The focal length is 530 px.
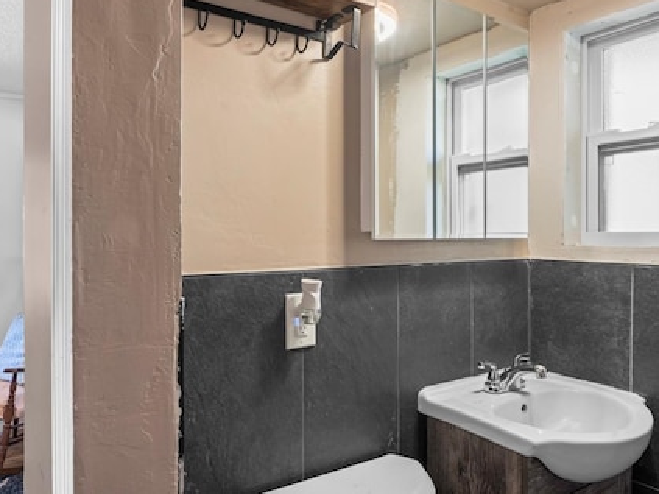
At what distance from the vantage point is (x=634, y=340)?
1.73 meters

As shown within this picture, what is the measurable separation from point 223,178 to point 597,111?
4.52 ft

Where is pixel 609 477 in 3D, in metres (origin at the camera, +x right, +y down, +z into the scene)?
(0.73, 0.60, 1.45)

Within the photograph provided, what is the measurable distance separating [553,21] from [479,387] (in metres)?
1.30

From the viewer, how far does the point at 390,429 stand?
1.58 metres

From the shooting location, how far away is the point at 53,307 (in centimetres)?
44

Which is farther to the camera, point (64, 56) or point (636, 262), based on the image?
point (636, 262)

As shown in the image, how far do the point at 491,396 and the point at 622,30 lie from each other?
4.24ft

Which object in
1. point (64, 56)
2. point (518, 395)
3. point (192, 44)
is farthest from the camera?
point (518, 395)

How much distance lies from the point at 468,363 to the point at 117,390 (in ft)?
4.93

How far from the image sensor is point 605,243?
183 cm

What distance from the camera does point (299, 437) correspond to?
55.1 inches

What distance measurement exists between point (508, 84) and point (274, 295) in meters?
1.18

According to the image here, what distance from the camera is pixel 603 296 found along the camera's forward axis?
1801 mm

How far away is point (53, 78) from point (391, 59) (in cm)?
123

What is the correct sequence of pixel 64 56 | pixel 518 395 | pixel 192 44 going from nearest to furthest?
pixel 64 56, pixel 192 44, pixel 518 395

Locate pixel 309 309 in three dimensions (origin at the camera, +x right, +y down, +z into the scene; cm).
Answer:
(-5, 16, 136)

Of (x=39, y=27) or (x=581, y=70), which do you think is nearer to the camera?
(x=39, y=27)

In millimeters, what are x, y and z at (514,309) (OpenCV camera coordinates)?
(662, 223, 1956)

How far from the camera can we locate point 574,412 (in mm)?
1775

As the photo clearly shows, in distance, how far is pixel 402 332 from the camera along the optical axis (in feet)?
5.28

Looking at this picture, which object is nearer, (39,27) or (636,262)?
(39,27)

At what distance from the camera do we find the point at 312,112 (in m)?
1.44
